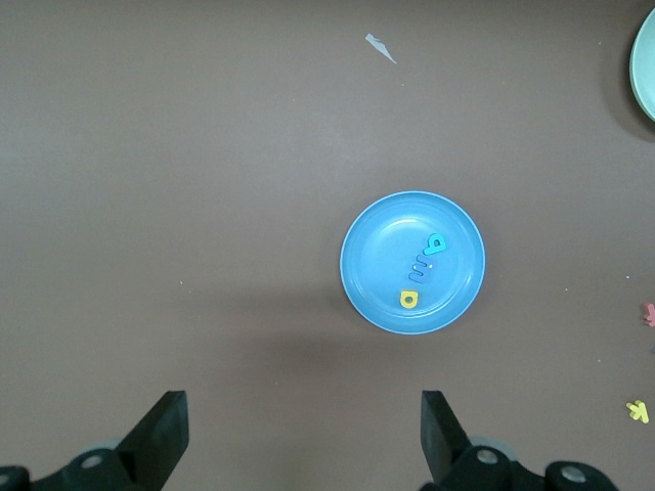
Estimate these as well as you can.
4 inches of clearance, enough for the blue plate at 412,251? no
